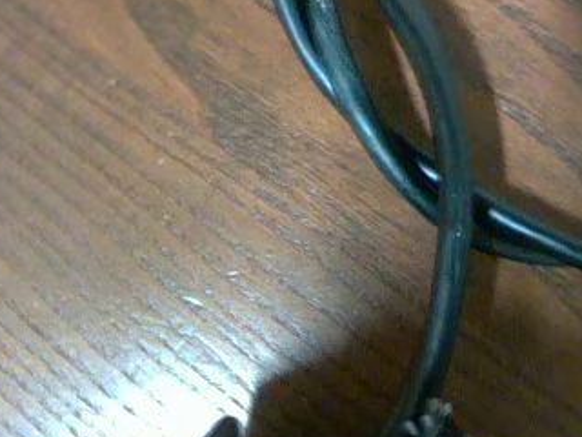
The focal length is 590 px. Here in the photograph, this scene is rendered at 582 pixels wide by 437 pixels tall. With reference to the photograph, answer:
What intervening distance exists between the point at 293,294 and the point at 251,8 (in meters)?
0.050

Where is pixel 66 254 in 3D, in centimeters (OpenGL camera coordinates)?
(-4.0, -0.7, -10.7)

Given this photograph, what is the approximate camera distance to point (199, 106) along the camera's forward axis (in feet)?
0.348

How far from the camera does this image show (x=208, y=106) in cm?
10.6

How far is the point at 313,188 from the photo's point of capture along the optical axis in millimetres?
101

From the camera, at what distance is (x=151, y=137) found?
0.351 feet

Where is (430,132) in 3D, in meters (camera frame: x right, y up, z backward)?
(0.023, 0.014, -0.099)

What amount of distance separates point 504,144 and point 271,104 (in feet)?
0.130

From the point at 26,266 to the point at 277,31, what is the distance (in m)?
0.062

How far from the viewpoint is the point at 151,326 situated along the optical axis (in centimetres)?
10.3

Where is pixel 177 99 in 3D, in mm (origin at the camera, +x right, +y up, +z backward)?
(-20, 21, -107)

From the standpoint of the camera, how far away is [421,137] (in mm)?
99

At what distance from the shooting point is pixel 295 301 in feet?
0.327

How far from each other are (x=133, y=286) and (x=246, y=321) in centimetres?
2.1

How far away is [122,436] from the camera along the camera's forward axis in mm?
102

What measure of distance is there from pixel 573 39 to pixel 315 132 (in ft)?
0.147

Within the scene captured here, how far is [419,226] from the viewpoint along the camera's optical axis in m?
0.097

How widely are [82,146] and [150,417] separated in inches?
1.96
